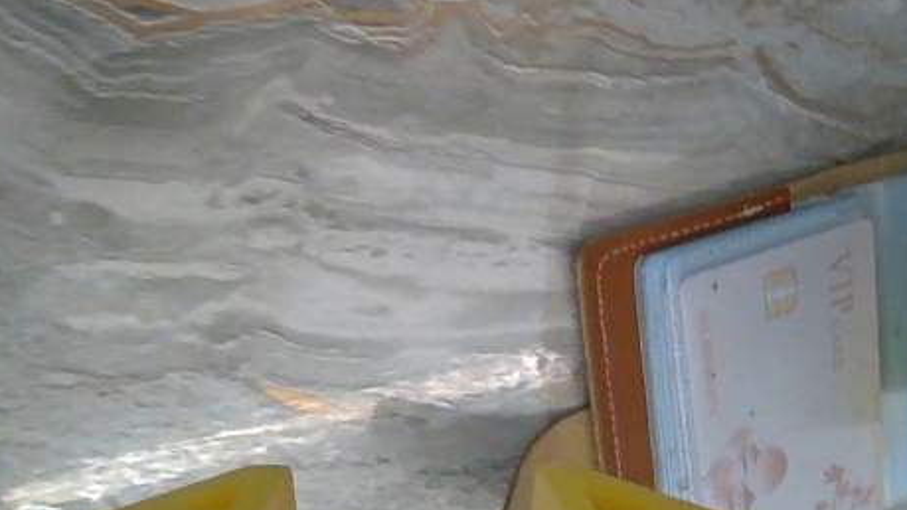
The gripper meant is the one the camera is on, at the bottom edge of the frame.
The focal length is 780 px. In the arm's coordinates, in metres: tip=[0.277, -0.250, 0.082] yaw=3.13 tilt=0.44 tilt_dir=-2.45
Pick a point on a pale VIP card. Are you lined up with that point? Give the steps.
Pale VIP card: at (779, 374)
Where the gripper would land: (298, 338)
Error right in the image ≈ 0.114 m
Error up in the image ≈ -0.019 m
Image right, in the arm's axes = (cos(yaw), sin(yaw)) = (cos(3.13), sin(3.13)) = (-1.000, 0.012)
Image up, in the arm's axes = (-sin(yaw), cos(yaw)) = (-0.012, -1.000)
Move = error right × image right + error up × image up = 0.114 × (-1.000, 0.012) + (-0.019) × (-0.012, -1.000) = (-0.114, 0.020) m
Goal = tip + move = (0.277, -0.250) + (-0.114, 0.020) = (0.163, -0.230) m
Distance to move = √((-0.114)² + 0.020²) = 0.116 m
Lined up (within 0.02 m)? 0.116 ≥ 0.02, so no
